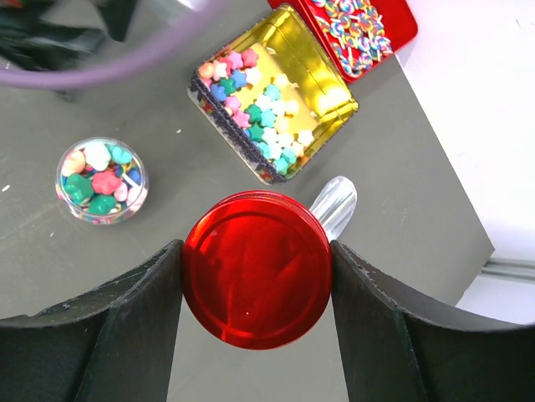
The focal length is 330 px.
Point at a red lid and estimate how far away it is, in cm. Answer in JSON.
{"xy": [257, 268], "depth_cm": 13.0}
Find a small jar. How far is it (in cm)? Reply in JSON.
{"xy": [59, 177], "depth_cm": 27.4}
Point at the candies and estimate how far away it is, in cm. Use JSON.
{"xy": [251, 109], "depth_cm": 42.5}
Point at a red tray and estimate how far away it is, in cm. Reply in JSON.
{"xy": [405, 28], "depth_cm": 52.7}
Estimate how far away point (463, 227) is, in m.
0.62
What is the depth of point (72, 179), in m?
0.27
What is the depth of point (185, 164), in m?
0.40
